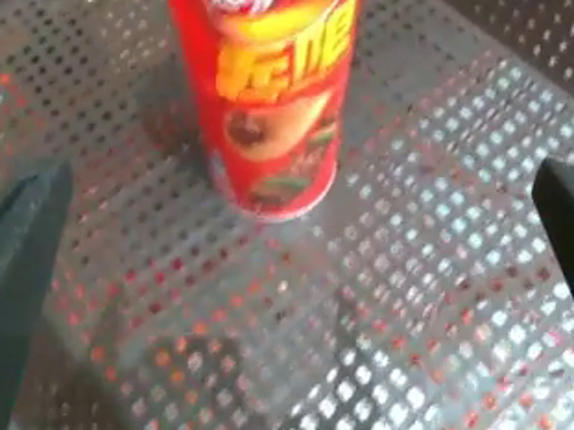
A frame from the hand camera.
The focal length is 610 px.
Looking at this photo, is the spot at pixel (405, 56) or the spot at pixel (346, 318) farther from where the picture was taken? The spot at pixel (405, 56).
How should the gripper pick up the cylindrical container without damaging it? Close gently around its sides with even pressure so the walls don't get crushed.
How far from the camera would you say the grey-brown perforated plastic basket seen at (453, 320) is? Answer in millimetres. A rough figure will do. 311 mm.
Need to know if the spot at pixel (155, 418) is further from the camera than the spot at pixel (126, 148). No.
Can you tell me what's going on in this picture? A red cylindrical container with yellow lettering stands on a grey surface full of small holes, with dark gripper fingers at the left and right edges.
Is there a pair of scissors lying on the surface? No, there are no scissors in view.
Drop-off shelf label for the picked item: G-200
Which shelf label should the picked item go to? It should go to the shelf labelled G-200.
